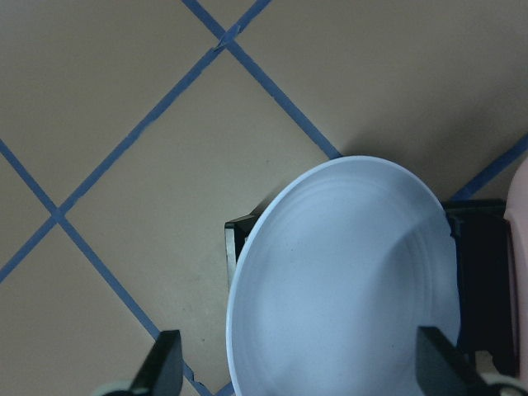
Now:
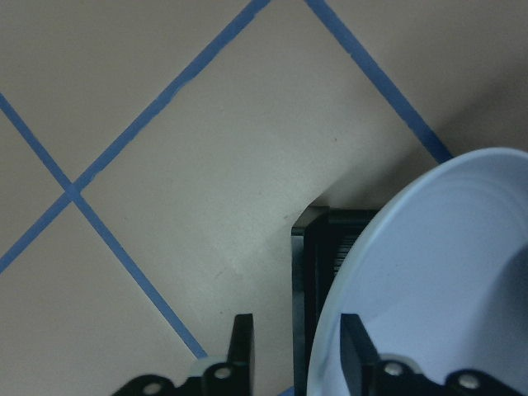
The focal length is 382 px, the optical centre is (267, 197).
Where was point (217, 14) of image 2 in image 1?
[173, 71]
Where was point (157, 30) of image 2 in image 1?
[127, 83]
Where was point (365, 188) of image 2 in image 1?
hidden
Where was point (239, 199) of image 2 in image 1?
[195, 212]
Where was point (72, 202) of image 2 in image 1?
[57, 224]
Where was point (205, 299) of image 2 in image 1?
[170, 299]
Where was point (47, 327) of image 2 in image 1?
[33, 336]
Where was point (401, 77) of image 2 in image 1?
[311, 113]
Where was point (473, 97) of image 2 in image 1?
[364, 125]
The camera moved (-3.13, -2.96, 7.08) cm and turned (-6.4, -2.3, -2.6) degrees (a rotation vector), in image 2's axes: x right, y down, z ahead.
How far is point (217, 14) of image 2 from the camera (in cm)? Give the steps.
In image 1: (173, 71)
Lens distortion: small
Corrected for the turn = (173, 71) rotated by (6.4, 2.3, 2.6) degrees = (192, 19)
Parallax in x = 192 - 217 = -25 px
Pixels from centre = 192 - 267 = -75 px
Depth = (focal length · move right - pixels from centre · move ahead) / parallax = (382 · (-3.13) - (-75) · 7.08) / (-25) = (-1195.66 - (-531)) / (-25) = -664.66 / (-25) = 26.6 cm
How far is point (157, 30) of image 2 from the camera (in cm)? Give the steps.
In image 1: (127, 83)
Lens distortion: small
Corrected for the turn = (127, 83) rotated by (6.4, 2.3, 2.6) degrees = (145, 31)
Parallax in x = 145 - 157 = -12 px
Pixels from centre = 145 - 267 = -122 px
Depth = (focal length · move right - pixels from centre · move ahead) / parallax = (382 · (-3.13) - (-122) · 7.08) / (-12) = (-1195.66 - (-863.76)) / (-12) = -331.9 / (-12) = 27.7 cm
